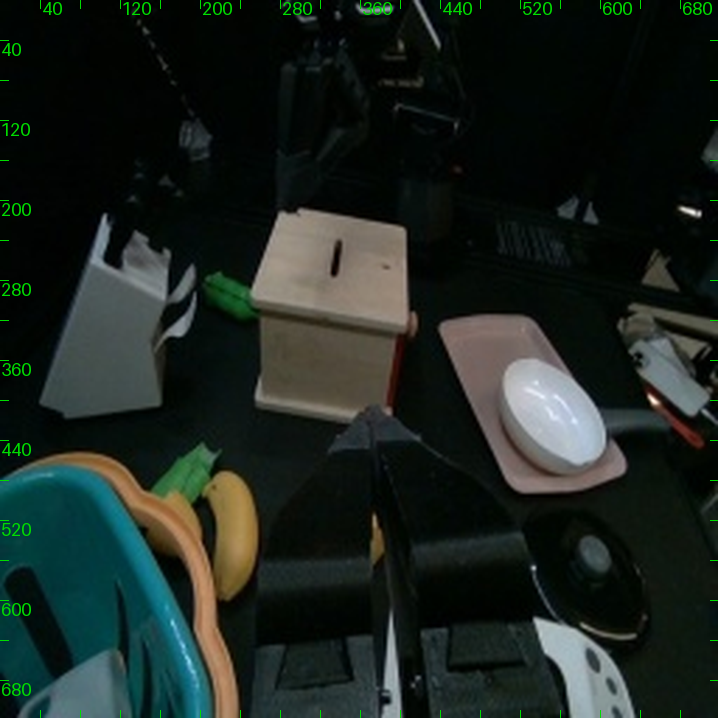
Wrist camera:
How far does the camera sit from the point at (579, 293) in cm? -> 68.4 centimeters
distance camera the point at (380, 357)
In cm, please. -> 42.8 centimeters
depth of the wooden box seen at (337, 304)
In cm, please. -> 41.0 centimeters
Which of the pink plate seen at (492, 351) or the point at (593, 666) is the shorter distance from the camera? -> The point at (593, 666)
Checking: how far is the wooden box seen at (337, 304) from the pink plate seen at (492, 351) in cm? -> 24.8 centimeters
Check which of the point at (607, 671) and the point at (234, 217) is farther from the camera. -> The point at (234, 217)
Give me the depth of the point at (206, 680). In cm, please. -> 19.7 centimeters
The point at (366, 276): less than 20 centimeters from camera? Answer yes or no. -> No
